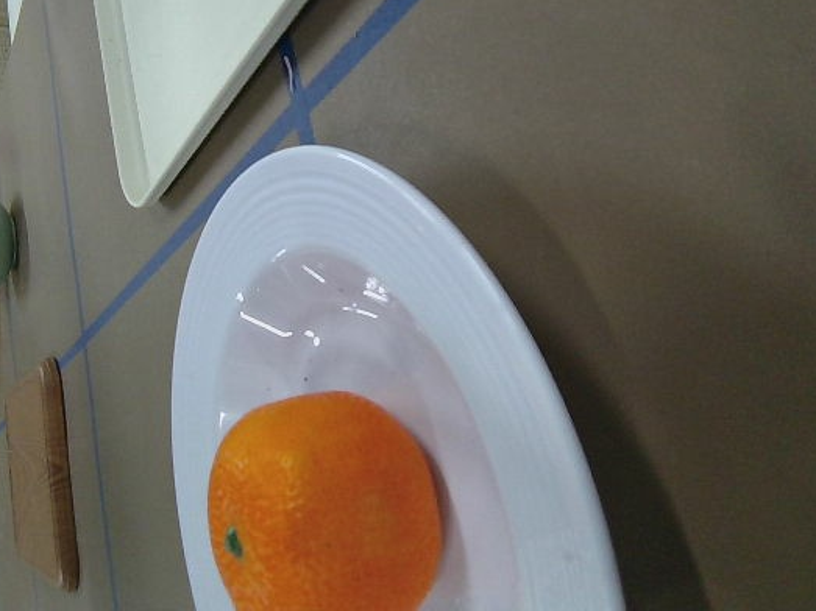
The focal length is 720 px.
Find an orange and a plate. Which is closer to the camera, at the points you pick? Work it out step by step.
Orange: pixel (322, 508), depth: about 17.8 cm
Plate: pixel (333, 282), depth: about 22.5 cm
Compare the depths: 17.8 < 22.5
Answer: orange
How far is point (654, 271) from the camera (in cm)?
15.3
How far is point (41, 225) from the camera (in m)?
0.74
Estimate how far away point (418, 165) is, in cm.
21.8
